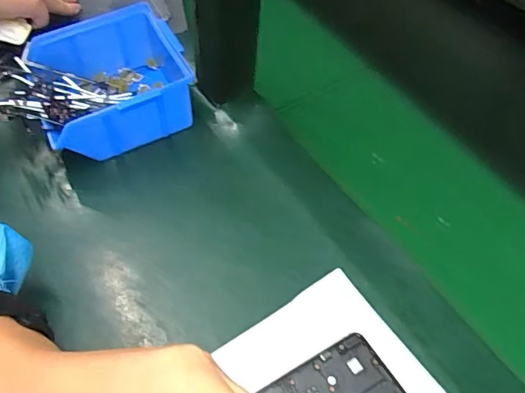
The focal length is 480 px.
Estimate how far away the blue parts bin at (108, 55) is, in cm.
46.1
